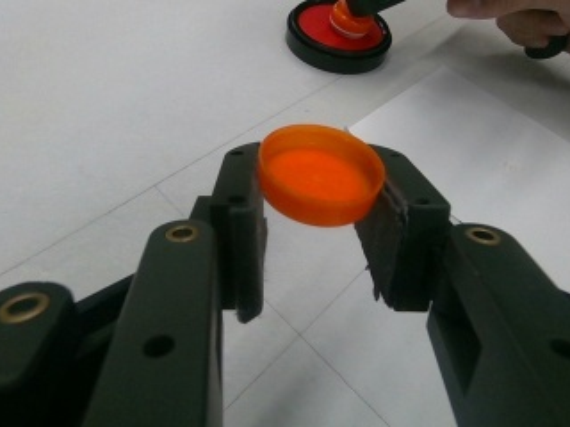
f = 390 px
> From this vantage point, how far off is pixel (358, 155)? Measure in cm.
10.5 cm
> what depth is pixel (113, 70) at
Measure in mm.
216 mm
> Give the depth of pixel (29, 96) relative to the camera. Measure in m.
0.196 m
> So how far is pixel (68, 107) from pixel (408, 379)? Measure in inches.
7.9 in
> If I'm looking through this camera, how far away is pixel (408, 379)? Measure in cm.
14.0 cm
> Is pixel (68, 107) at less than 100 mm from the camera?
No
